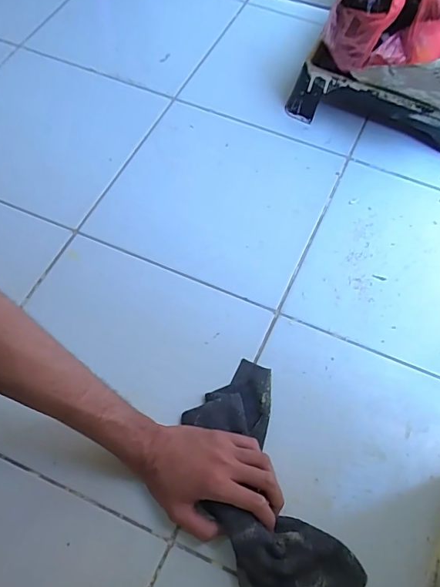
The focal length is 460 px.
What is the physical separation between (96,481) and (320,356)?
0.297 meters

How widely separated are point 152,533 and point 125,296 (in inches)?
11.61

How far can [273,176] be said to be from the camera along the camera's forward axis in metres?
0.716

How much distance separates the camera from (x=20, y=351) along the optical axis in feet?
1.128

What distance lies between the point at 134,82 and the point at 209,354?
1.639ft

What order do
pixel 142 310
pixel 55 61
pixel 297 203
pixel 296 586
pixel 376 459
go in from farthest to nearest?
1. pixel 55 61
2. pixel 297 203
3. pixel 142 310
4. pixel 376 459
5. pixel 296 586

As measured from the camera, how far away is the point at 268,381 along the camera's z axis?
0.525 metres

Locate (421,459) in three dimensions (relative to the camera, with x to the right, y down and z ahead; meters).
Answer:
(0.226, 0.188, 0.494)

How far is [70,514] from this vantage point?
1.493ft

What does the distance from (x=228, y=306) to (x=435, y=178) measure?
37.5 centimetres

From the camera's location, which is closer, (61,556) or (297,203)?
(61,556)

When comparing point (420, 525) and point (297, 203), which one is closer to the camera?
point (420, 525)

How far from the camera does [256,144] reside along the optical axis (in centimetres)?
75.8

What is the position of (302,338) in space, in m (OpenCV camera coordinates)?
(0.103, 0.059, 0.571)

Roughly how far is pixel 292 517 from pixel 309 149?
1.766 feet

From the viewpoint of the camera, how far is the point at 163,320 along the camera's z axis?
590 mm

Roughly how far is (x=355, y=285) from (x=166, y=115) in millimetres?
409

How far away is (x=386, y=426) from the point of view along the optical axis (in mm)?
515

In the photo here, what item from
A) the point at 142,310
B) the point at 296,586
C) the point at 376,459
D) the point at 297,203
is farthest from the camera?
the point at 297,203

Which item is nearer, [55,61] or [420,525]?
[420,525]

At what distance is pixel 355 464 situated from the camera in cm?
49.1

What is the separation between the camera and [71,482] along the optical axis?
472 mm

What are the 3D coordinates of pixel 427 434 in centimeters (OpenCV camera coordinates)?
(23.8, 16.3, 50.8)
